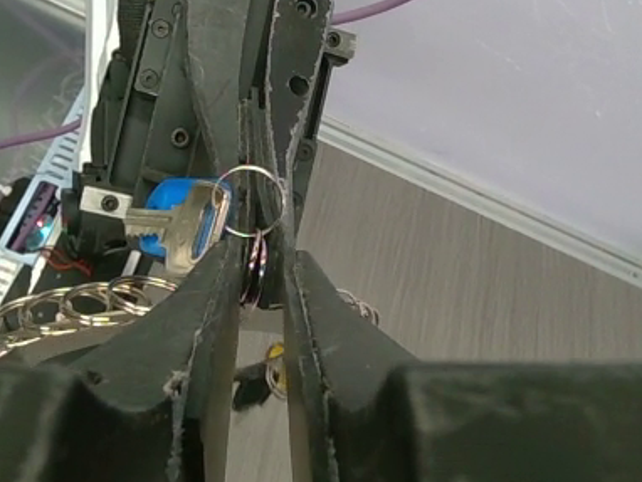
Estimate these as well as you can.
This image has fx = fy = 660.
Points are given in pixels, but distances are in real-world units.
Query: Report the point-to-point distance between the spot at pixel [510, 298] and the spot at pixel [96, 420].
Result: 82.7 centimeters
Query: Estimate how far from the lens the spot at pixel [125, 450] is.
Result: 4.8 centimeters
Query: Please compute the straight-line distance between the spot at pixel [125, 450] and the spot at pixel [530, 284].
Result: 85.3 centimeters
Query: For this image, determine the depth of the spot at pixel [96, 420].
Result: 4.3 centimeters
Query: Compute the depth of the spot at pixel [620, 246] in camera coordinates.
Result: 98.7 centimeters
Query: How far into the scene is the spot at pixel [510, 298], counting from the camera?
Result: 83.1 centimeters
